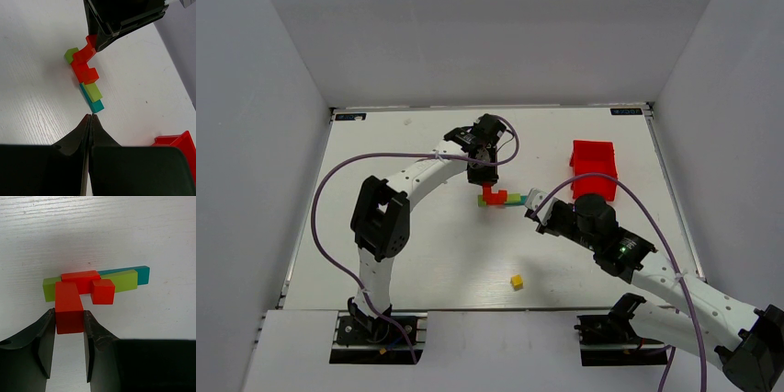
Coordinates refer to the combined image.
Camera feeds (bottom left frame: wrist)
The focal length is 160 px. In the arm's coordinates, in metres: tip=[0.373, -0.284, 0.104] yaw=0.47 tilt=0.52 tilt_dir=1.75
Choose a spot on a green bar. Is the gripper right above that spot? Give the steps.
Green bar: at (126, 280)
Going straight down, the gripper lands at: (69, 313)
Offset right in the picture ≈ 0.084 m
Offset up in the picture ≈ 0.008 m
Picture right, in the arm's axes = (cos(yaw), sin(yaw)) = (cos(0.47), sin(0.47)) = (0.892, 0.453)
Picture up, in the arm's axes = (-sin(yaw), cos(yaw)) = (-0.453, 0.892)
Move = offset right × picture right + offset up × picture up = 0.084 × (0.892, 0.453) + 0.008 × (-0.453, 0.892) = (0.071, 0.045) m
Goal = tip + move = (0.373, -0.284) + (0.071, 0.045) = (0.444, -0.239) m
Length of the move = √(0.071² + 0.045²) = 0.084 m
Lined up (within 0.02 m)? 0.084 ≥ 0.02, so no
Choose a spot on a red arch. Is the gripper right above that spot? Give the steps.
Red arch: at (79, 277)
Going straight down, the gripper lands at: (69, 313)
Offset right in the picture ≈ 0.021 m
Offset up in the picture ≈ 0.014 m
Picture right, in the arm's axes = (cos(yaw), sin(yaw)) = (cos(0.47), sin(0.47)) = (0.892, 0.453)
Picture up, in the arm's axes = (-sin(yaw), cos(yaw)) = (-0.453, 0.892)
Move = offset right × picture right + offset up × picture up = 0.021 × (0.892, 0.453) + 0.014 × (-0.453, 0.892) = (0.012, 0.022) m
Goal = tip + move = (0.373, -0.284) + (0.012, 0.022) = (0.385, -0.262) m
Length of the move = √(0.012² + 0.022²) = 0.025 m
Lined up (within 0.02 m)? 0.025 ≥ 0.02, so no
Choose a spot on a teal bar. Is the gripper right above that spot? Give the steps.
Teal bar: at (145, 273)
Going straight down, the gripper lands at: (69, 313)
Offset right in the picture ≈ 0.117 m
Offset up in the picture ≈ 0.014 m
Picture right, in the arm's axes = (cos(yaw), sin(yaw)) = (cos(0.47), sin(0.47)) = (0.892, 0.453)
Picture up, in the arm's axes = (-sin(yaw), cos(yaw)) = (-0.453, 0.892)
Move = offset right × picture right + offset up × picture up = 0.117 × (0.892, 0.453) + 0.014 × (-0.453, 0.892) = (0.098, 0.065) m
Goal = tip + move = (0.373, -0.284) + (0.098, 0.065) = (0.471, -0.219) m
Length of the move = √(0.098² + 0.065²) = 0.118 m
Lined up (within 0.02 m)? 0.118 ≥ 0.02, so no
